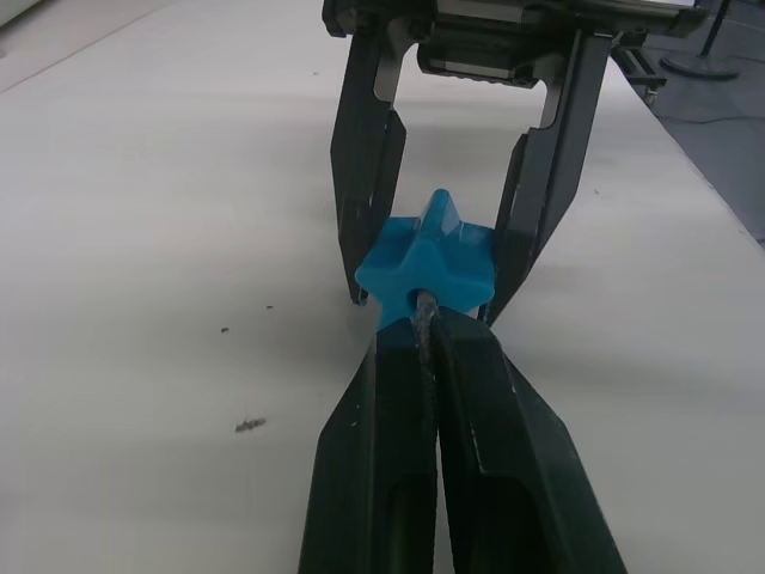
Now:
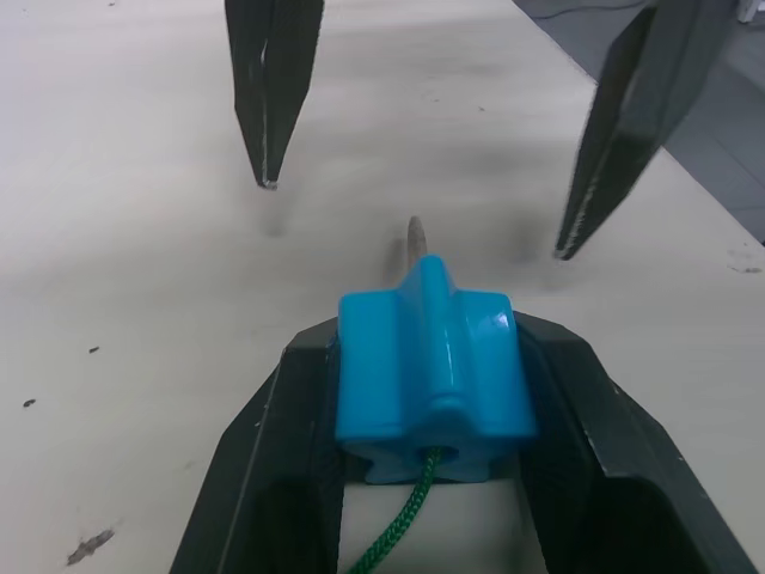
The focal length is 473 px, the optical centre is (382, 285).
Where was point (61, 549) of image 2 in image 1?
[233, 421]
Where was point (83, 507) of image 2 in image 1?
[248, 401]
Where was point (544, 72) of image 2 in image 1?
[659, 166]
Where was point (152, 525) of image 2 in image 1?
[290, 423]
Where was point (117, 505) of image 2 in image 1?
[270, 405]
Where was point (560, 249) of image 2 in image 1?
moved
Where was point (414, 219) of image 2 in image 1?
moved
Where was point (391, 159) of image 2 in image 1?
hidden
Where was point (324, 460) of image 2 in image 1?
on the gripper
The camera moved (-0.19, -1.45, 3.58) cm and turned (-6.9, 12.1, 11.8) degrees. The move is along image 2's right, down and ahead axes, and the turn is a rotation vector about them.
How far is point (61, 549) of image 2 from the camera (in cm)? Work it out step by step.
Match in image 1: (233, 421)
Lens distortion: small
Corrected for the turn = (233, 421) rotated by (6.9, -12.1, -11.8) degrees = (149, 410)
Parallax in y = 410 − 549 = -139 px
Pixels from centre = 410 − 285 = 125 px
Depth = (focal length × move down − pixels from centre × move ahead) ÷ parallax = (473 × (-1.45) − 125 × 3.58) ÷ (-139) = (-685.85 − 447.5) ÷ (-139) = -1133.35 ÷ (-139) = 8.2 cm
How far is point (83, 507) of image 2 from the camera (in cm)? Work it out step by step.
Match in image 1: (248, 401)
Lens distortion: small
Corrected for the turn = (248, 401) rotated by (6.9, -12.1, -11.8) degrees = (161, 386)
Parallax in y = 386 − 507 = -121 px
Pixels from centre = 386 − 285 = 101 px
Depth = (focal length × move down − pixels from centre × move ahead) ÷ parallax = (473 × (-1.45) − 101 × 3.58) ÷ (-121) = (-685.85 − 361.58) ÷ (-121) = -1047.43 ÷ (-121) = 8.7 cm
